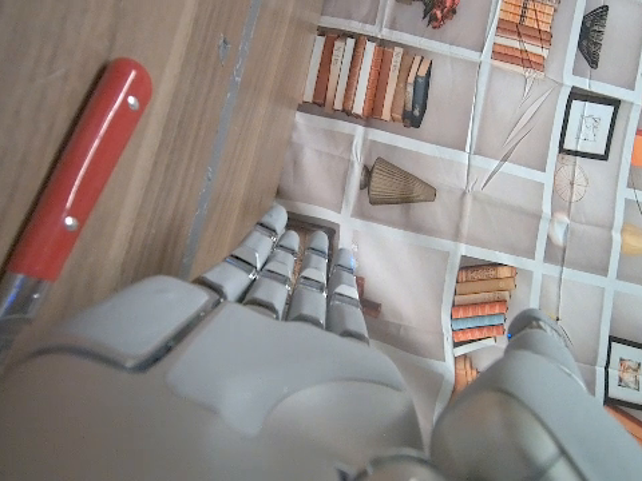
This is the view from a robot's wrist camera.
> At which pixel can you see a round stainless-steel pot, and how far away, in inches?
can't see any round stainless-steel pot
